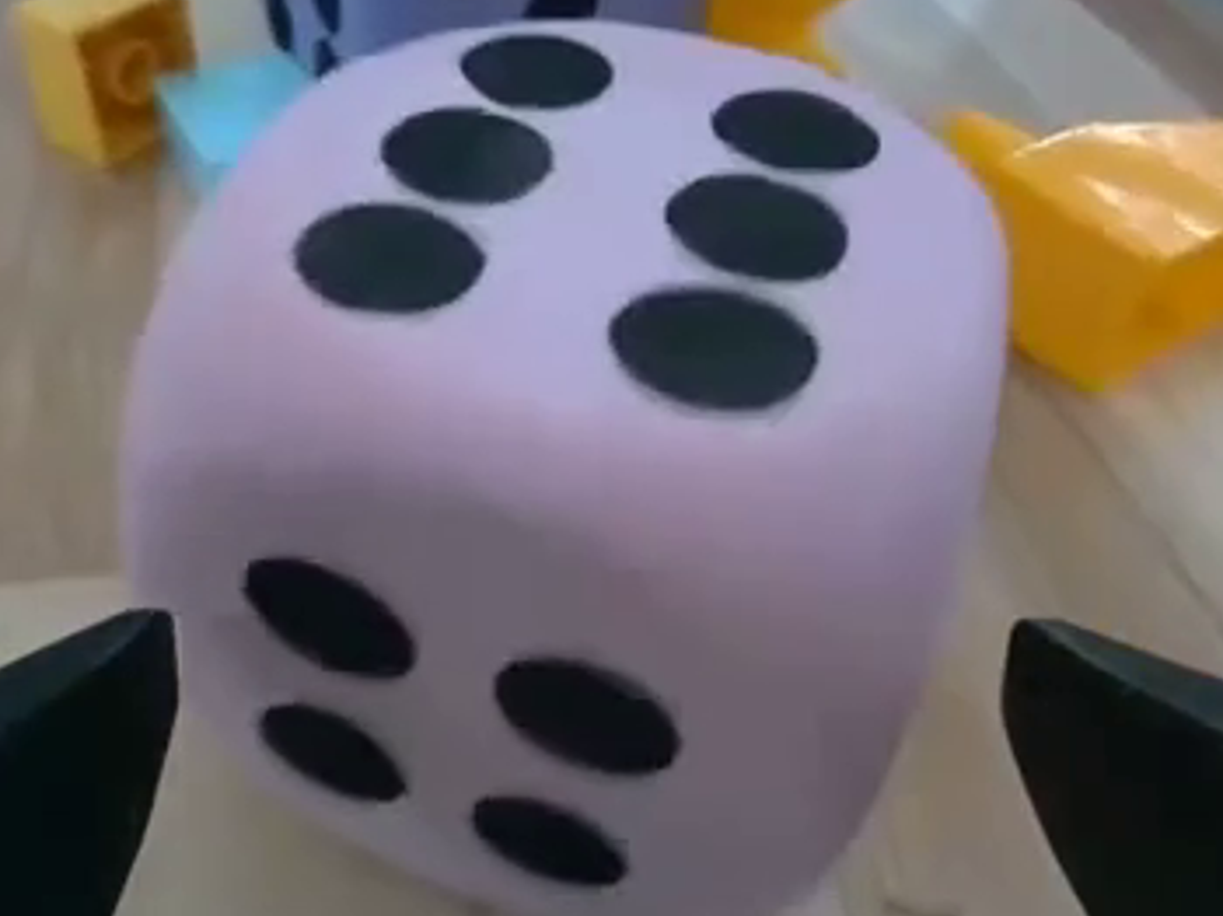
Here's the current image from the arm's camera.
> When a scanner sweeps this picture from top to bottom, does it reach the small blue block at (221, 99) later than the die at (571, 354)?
No.
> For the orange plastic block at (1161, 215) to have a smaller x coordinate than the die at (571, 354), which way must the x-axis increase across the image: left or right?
Left.
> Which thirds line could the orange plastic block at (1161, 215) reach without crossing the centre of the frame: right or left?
Right.
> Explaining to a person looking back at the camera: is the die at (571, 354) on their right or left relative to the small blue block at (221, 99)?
Left.
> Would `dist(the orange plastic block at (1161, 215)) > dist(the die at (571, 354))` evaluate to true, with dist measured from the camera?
Yes.
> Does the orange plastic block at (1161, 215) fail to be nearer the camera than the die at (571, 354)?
Yes.
